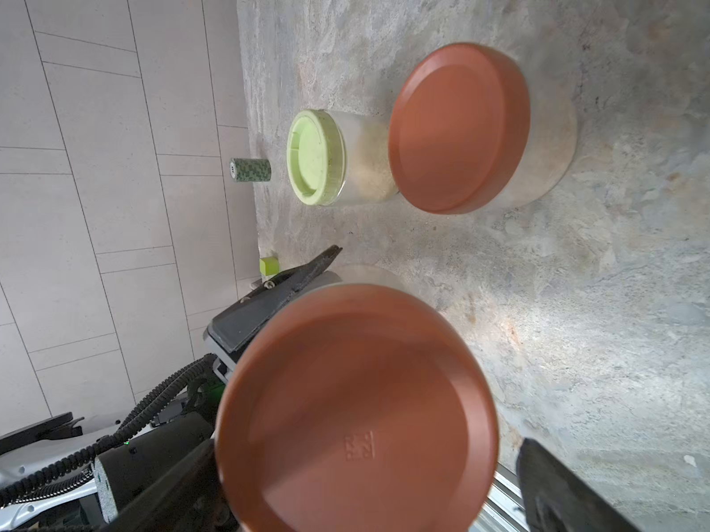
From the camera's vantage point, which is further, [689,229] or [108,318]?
[108,318]

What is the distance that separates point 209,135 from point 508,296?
688 mm

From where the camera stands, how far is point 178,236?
69.4 centimetres

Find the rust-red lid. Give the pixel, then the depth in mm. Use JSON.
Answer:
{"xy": [358, 415], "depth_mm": 84}

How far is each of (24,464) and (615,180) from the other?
602mm

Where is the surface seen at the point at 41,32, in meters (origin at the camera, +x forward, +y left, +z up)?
(0.515, 0.500, 0.348)

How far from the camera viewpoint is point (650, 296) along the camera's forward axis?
192mm

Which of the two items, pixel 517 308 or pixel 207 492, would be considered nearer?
pixel 207 492

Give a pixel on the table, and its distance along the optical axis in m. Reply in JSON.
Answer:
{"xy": [644, 275], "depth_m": 0.193}

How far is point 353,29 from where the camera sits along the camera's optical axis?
37.2 centimetres

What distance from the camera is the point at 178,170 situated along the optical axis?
2.185ft

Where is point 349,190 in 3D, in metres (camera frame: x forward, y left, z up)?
(0.300, 0.006, 0.068)

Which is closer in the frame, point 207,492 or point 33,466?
point 207,492

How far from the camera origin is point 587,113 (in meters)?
0.206

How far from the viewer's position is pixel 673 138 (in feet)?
0.574

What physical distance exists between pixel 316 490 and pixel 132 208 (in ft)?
2.378

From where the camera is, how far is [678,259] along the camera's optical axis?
0.589 ft

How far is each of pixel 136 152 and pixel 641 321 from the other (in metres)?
0.797

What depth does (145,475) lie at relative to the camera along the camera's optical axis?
187 mm
